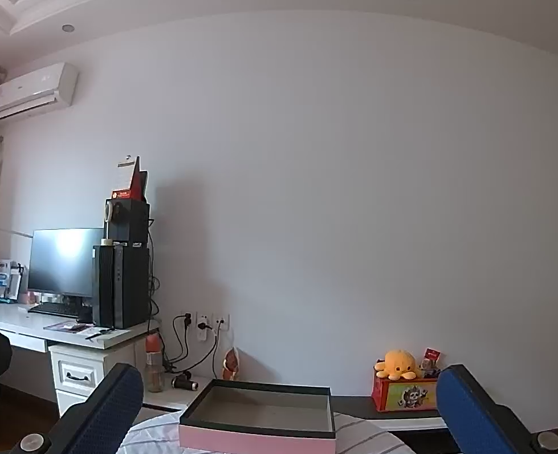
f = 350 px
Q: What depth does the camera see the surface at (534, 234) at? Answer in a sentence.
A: In this image, the depth of the surface at (534, 234) is roughly 1.57 meters.
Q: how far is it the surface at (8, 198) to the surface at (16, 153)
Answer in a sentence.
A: A straight line from the surface at (8, 198) to the surface at (16, 153) would be 0.32 meters long.
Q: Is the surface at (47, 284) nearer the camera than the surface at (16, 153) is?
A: yes
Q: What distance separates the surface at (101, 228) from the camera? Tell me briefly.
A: The depth at the surface at (101, 228) is 1.77 meters.
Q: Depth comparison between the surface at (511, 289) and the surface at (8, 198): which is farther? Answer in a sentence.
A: In this photo, of the surface at (511, 289) and the surface at (8, 198), the more distant one is the surface at (8, 198).
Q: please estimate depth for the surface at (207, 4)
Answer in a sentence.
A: The surface at (207, 4) appears at a camera distance of 1.80 meters.
